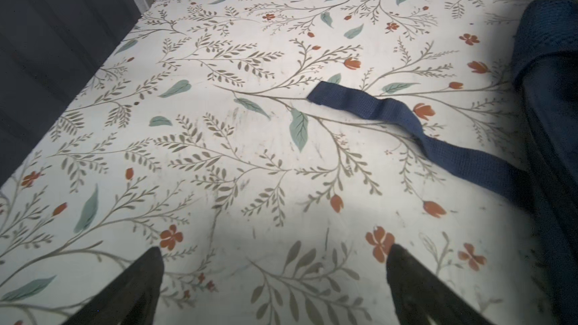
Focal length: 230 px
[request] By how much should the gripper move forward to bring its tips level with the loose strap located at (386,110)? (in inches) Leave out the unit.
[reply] 3.5
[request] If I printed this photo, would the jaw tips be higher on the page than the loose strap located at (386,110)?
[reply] no
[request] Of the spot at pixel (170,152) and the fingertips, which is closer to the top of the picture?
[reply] the spot at pixel (170,152)
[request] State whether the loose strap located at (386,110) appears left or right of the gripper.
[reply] right
